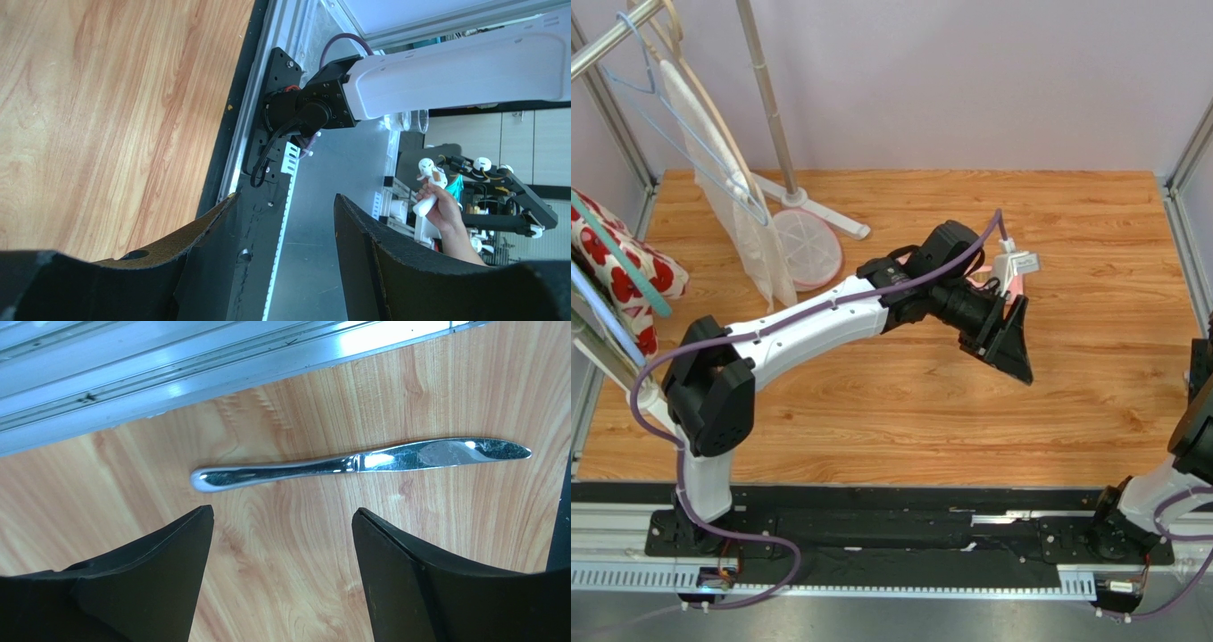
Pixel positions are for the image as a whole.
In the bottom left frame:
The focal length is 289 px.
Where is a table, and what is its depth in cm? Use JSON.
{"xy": [469, 521], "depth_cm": 17.8}
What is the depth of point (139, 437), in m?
0.168
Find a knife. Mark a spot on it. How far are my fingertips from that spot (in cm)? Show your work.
Where the fingertips would meet: at (280, 513), depth ≈ 14.9 cm
Knife: at (355, 463), depth ≈ 16.2 cm
Ahead = object depth − fingertip depth = 16.2 − 14.9 = 1.3 cm
Right of the fingertips ≈ 4.2 cm
Down from the fingertips ≈ -2.7 cm
Distance = √(ahead² + right² + down²) = √(1.3² + 4.2² + (-2.7)²) = 5.2 cm
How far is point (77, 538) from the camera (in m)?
0.211
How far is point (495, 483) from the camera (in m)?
0.164
